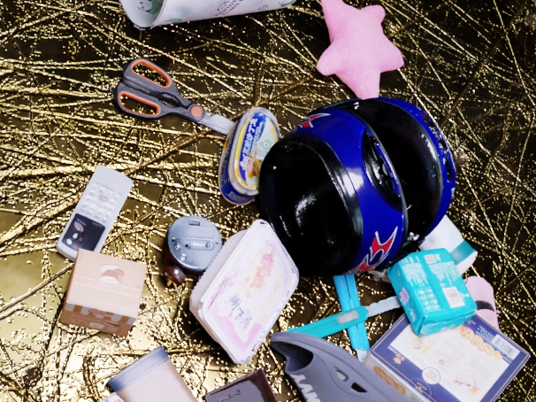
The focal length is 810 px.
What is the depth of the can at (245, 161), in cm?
123.3
